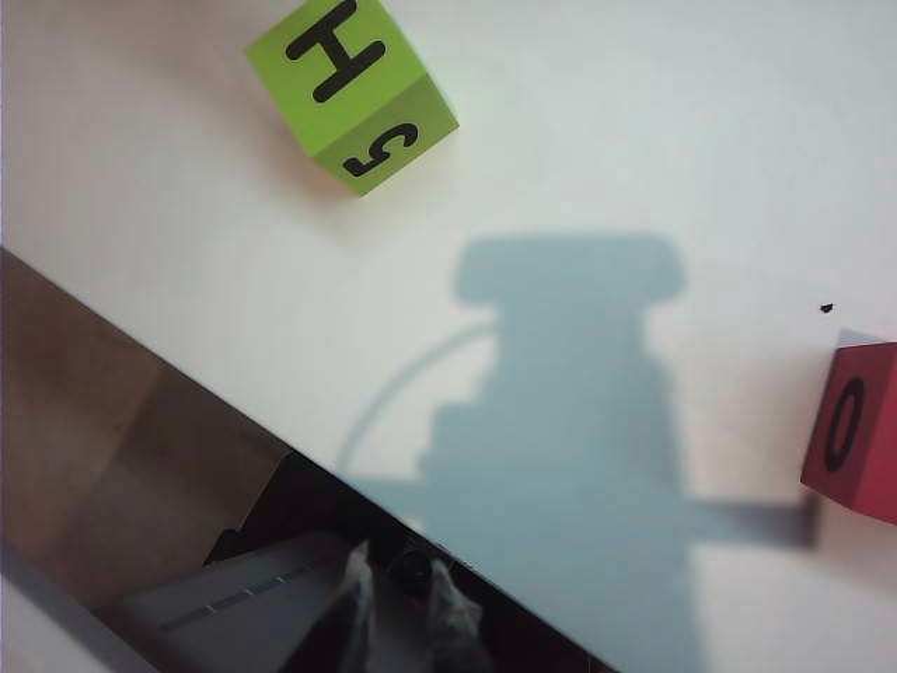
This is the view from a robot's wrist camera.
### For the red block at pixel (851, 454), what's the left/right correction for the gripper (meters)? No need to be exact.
right 0.13 m

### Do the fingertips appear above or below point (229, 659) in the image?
above

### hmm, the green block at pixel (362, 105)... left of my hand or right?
left

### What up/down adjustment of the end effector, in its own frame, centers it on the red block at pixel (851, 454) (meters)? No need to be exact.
down 0.05 m

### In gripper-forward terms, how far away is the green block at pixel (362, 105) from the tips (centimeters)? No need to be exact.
approximately 17 cm

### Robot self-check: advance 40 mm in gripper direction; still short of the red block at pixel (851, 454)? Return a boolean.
true

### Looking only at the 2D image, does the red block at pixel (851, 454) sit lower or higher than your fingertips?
higher

